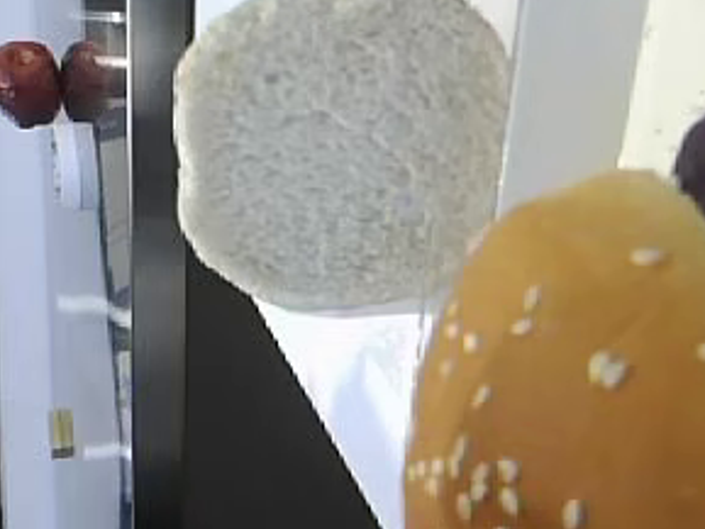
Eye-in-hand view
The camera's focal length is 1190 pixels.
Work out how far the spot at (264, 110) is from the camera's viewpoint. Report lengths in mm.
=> 279 mm
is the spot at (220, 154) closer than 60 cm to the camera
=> yes
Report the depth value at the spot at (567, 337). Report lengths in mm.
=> 115 mm
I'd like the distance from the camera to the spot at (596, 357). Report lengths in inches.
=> 4.4 in
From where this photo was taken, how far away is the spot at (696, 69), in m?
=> 0.228 m
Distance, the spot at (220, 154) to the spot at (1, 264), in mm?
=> 1337 mm
